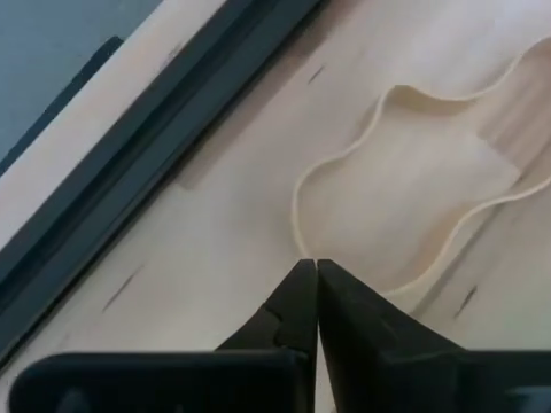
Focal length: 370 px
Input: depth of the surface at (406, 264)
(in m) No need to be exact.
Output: Close to 0.13 meters.
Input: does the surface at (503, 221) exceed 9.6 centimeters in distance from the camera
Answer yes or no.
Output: Yes.
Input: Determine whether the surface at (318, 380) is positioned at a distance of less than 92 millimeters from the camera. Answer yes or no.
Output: No.
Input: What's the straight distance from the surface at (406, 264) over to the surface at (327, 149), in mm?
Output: roughly 50 millimeters
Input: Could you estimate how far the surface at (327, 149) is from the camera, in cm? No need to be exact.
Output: Looks like 13 centimeters.
